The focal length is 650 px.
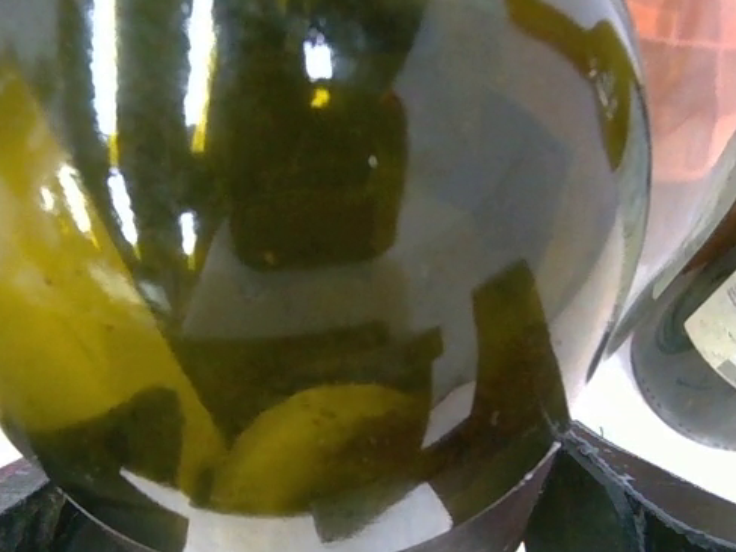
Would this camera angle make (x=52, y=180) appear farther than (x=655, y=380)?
No

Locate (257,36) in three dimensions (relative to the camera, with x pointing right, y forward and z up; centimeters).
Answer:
(-0.9, 5.5, 2.0)

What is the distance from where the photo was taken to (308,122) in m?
0.056

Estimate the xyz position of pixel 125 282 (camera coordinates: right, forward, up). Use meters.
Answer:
(-0.021, 0.057, -0.001)

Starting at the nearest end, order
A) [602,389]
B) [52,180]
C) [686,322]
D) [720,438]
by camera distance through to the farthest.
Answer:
[52,180] → [686,322] → [720,438] → [602,389]

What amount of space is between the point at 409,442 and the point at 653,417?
21.9 centimetres

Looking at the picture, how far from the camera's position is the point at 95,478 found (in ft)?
0.220

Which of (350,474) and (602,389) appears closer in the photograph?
(350,474)

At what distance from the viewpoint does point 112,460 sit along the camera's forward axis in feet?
0.213

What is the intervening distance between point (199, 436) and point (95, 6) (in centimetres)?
3.9

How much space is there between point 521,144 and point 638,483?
0.181 ft

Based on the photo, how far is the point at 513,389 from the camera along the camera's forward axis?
0.070m

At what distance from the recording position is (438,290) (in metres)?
0.062

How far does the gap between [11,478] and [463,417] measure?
2.58 inches

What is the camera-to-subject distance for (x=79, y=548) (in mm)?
85

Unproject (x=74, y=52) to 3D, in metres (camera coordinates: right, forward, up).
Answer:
(-0.024, 0.055, 0.019)

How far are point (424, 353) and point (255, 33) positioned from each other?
0.032 metres

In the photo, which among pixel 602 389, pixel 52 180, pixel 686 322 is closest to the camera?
pixel 52 180

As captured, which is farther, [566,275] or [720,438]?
[720,438]

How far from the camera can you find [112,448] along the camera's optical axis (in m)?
0.064

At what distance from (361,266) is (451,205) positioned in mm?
10

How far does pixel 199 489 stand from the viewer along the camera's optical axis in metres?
0.067

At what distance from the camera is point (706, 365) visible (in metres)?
0.211
